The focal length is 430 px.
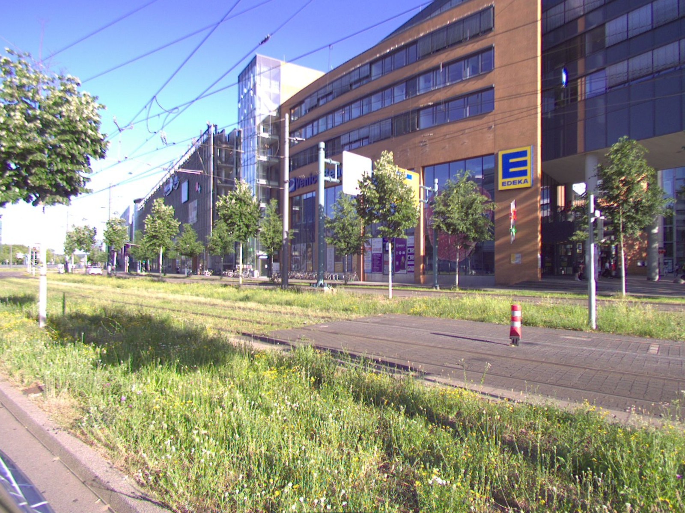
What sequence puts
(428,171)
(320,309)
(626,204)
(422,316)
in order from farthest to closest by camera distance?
(428,171)
(626,204)
(320,309)
(422,316)

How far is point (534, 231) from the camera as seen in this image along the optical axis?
104 feet

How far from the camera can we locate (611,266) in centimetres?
3687

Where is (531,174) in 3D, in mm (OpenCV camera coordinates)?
(14029, -5953, 31705)

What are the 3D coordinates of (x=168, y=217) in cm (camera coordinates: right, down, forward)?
(-1356, -299, 3342)

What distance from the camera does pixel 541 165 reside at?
117 feet

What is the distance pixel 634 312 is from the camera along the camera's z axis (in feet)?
42.4

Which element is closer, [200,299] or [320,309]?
[320,309]

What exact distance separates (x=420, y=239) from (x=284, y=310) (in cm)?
2454

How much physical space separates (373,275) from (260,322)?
31.8m

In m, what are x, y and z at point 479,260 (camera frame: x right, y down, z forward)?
(12.64, 0.40, 39.42)

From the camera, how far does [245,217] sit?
25.0m

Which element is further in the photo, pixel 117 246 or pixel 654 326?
pixel 117 246

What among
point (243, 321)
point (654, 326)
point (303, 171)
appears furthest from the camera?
point (303, 171)

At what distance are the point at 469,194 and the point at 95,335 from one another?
24.6 m

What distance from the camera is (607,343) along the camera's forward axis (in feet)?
30.3

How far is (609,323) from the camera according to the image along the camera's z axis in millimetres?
11037

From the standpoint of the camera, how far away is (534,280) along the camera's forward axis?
31575 millimetres

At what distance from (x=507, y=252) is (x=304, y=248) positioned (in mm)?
26888

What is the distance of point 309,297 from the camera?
20.2 m

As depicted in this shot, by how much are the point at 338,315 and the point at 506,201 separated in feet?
77.5

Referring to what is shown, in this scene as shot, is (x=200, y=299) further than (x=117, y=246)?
No

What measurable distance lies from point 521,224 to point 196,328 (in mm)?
27917
